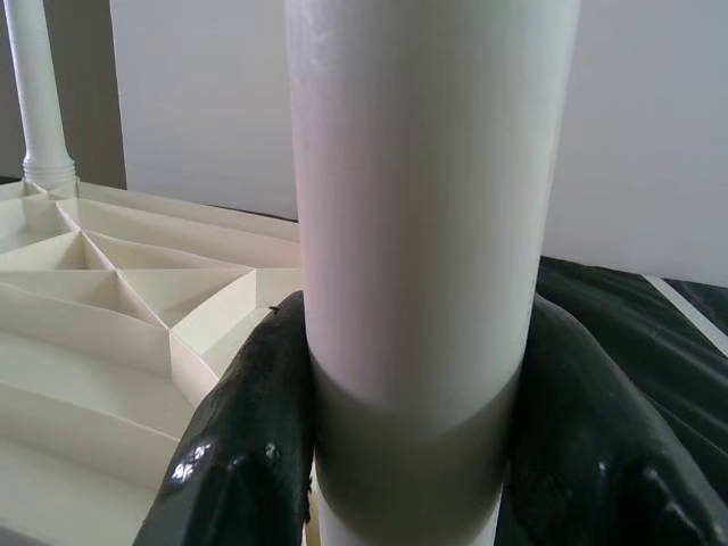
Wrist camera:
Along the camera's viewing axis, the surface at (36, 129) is 464mm out.
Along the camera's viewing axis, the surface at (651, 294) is 506mm out.
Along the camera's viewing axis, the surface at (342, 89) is 55mm out.
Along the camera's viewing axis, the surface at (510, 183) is 56mm out.
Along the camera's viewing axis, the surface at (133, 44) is 518mm out.
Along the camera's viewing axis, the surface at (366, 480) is 70mm out.
